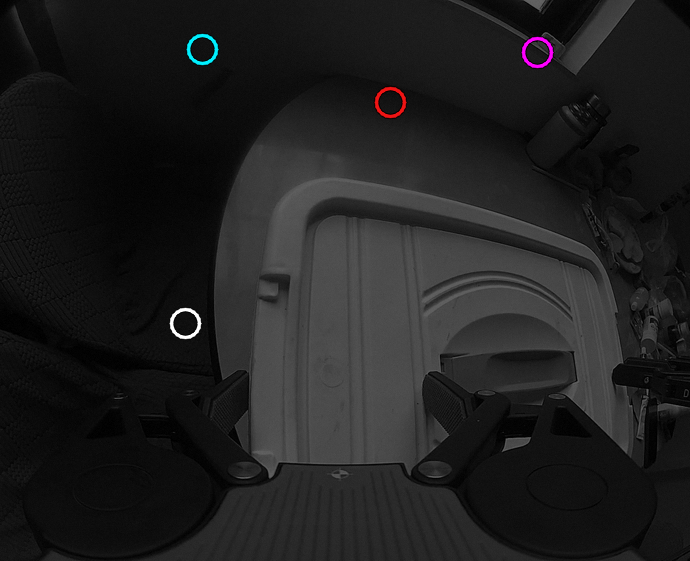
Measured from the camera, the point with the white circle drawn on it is 586 mm away.
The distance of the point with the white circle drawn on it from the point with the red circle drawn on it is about 591 mm.
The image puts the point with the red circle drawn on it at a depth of 545 mm.
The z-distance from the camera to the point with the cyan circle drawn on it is 446 mm.
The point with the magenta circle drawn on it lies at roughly 433 mm from the camera.
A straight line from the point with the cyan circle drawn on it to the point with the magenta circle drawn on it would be 680 mm long.
